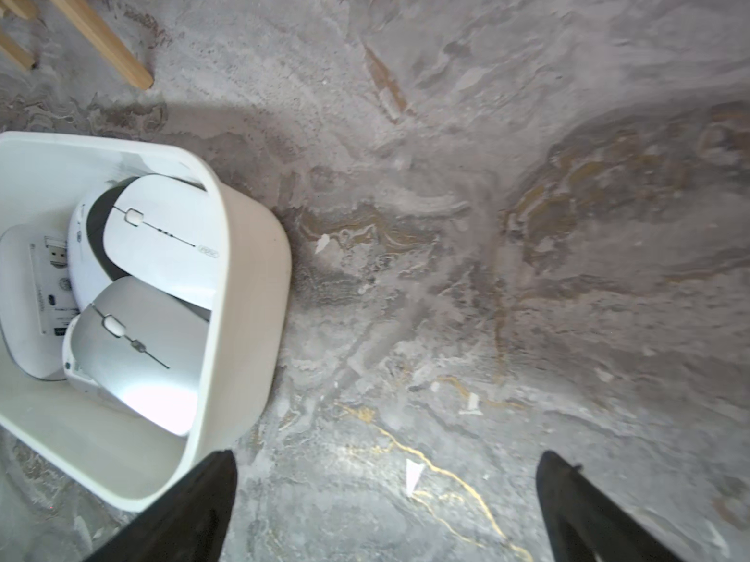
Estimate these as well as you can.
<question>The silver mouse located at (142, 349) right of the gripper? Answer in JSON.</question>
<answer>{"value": false}</answer>
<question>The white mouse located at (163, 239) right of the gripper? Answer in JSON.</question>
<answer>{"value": false}</answer>
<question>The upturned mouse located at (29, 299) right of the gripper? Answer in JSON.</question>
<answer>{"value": false}</answer>
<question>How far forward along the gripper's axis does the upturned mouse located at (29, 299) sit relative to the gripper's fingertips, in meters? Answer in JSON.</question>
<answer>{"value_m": 0.123}</answer>
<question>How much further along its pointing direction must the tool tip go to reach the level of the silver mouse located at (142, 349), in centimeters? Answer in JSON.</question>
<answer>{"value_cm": 7.7}</answer>
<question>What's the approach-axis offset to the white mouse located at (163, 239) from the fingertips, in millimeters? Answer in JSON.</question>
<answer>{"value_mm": 107}</answer>
